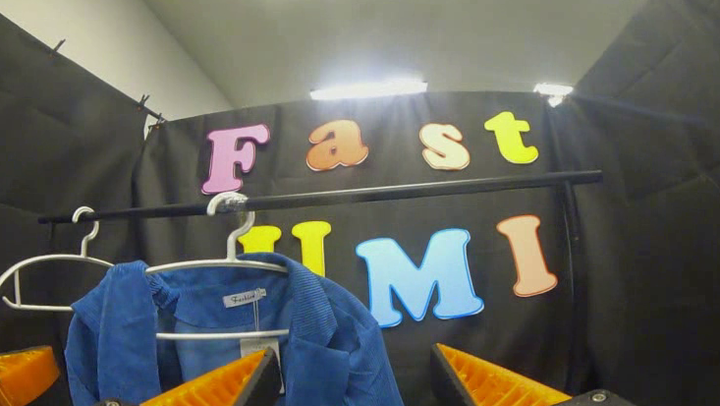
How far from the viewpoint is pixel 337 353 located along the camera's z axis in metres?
0.342

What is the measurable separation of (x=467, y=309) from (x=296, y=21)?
7.810 ft

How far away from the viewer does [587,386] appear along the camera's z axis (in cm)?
63.9

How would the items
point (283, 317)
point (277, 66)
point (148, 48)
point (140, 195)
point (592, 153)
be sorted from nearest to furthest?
1. point (283, 317)
2. point (592, 153)
3. point (140, 195)
4. point (148, 48)
5. point (277, 66)

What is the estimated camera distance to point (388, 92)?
4.350 ft

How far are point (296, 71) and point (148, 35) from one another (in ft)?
4.500

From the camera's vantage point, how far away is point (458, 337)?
788 mm

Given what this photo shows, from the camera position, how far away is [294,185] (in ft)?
3.598

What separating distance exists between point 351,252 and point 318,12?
2.035 meters

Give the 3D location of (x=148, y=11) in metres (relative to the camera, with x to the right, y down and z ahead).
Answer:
(-1.655, -1.737, 1.604)

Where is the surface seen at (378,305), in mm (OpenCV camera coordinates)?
(54, 328, 848)

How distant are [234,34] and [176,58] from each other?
1.830ft

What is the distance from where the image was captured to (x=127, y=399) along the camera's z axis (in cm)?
18.8

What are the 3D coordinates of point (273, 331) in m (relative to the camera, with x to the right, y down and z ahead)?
(-0.104, 0.176, 0.342)

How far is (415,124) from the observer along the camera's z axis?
47.45 inches

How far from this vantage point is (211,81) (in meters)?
2.607

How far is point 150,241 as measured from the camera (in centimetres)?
98.6

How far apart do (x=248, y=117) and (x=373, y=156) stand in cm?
61.2

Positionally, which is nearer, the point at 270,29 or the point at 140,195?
the point at 140,195

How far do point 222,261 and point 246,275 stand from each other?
0.155 ft

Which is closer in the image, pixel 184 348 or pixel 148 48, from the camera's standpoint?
pixel 184 348

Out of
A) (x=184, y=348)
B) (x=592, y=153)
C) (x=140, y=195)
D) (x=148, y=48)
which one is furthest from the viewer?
(x=148, y=48)

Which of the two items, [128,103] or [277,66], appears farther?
[277,66]
